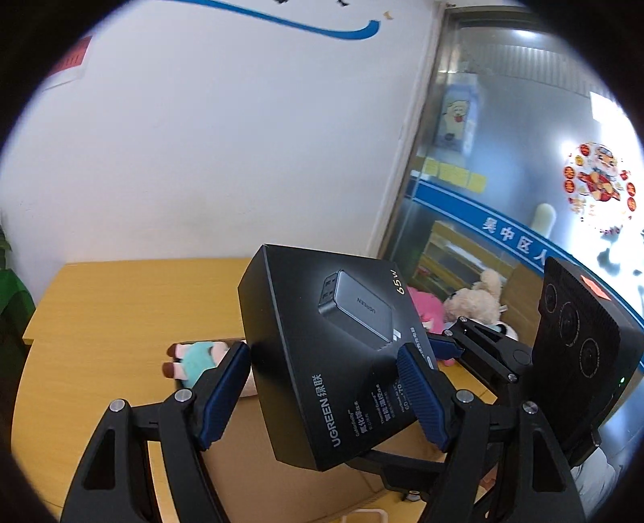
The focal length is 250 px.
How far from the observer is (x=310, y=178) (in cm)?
81.6

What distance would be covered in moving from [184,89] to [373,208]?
85.9 cm

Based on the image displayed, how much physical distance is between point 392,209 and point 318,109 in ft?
1.803

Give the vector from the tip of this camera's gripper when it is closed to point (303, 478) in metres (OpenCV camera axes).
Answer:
(-0.031, 0.266, 0.153)

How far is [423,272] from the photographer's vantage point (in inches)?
40.07

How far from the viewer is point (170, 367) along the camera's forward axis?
0.953 ft

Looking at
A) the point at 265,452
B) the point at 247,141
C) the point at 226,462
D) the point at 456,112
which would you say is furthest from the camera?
the point at 456,112

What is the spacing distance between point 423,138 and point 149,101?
1.041m

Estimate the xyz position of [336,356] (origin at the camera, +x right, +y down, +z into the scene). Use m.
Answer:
(0.005, 0.030, 0.092)

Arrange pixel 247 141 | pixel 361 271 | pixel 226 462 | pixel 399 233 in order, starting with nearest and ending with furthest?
pixel 361 271 < pixel 226 462 < pixel 247 141 < pixel 399 233

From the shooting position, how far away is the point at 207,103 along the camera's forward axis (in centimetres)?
52.0

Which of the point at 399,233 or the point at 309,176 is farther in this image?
the point at 399,233

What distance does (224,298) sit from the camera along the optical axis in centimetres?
62.7

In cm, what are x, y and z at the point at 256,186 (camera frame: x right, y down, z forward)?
(-21.9, -29.8, 74.2)

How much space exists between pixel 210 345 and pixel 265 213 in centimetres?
56.5

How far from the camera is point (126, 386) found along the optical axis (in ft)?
1.011

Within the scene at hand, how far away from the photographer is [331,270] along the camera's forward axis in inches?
4.34

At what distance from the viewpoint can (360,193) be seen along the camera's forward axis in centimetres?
94.5

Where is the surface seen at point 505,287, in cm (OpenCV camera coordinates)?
(63.2, 3.1, 69.0)

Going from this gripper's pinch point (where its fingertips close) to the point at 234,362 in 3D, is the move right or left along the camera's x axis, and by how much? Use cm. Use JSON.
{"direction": "left", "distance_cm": 3.6}

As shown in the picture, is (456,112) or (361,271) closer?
(361,271)

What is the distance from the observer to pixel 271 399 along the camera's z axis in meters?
0.092

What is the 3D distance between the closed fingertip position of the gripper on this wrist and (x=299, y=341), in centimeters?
4.7

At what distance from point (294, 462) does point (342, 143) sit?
90.9cm

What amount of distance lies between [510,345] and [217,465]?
38.8cm

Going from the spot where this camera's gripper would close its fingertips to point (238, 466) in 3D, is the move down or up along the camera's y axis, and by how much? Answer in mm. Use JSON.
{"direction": "down", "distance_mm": 243}

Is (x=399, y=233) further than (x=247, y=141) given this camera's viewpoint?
Yes
